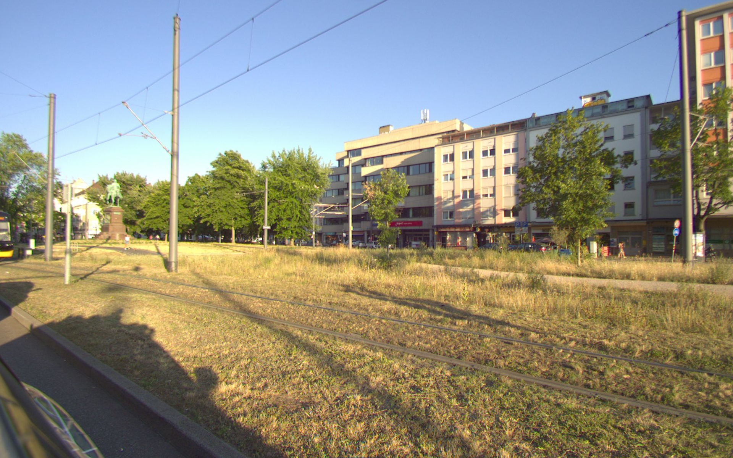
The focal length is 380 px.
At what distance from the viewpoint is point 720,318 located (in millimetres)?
6770

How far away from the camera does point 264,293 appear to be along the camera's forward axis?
10.7 m

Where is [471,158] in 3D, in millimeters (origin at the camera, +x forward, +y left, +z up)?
(59394, -17246, 10550)

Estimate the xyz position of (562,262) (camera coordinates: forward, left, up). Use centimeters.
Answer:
(1871, -993, -167)

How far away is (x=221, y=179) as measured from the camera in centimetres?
6374

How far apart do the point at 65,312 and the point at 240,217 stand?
61823mm

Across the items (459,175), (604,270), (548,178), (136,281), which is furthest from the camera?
(459,175)

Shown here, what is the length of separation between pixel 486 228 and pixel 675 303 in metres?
48.4

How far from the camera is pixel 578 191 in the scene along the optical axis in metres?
16.0

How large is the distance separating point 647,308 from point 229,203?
2505 inches

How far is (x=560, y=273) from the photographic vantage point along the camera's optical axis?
16.2 m

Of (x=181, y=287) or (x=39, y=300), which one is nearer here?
(x=39, y=300)

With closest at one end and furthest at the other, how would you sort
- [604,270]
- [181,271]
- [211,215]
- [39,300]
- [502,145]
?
[39,300] < [604,270] < [181,271] < [502,145] < [211,215]

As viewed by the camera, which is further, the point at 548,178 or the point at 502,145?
the point at 502,145

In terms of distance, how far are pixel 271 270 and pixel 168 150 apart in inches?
275

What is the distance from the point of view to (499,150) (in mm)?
54412

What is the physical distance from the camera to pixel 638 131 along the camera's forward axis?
4374 centimetres

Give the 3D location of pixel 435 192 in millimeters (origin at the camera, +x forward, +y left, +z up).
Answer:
(61197, -11942, 5492)

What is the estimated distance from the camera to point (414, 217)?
7971cm

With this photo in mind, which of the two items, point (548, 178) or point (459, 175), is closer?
point (548, 178)

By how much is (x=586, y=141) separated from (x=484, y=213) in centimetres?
2167

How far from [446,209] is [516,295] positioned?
50.8 meters

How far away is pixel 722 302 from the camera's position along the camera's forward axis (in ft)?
27.9
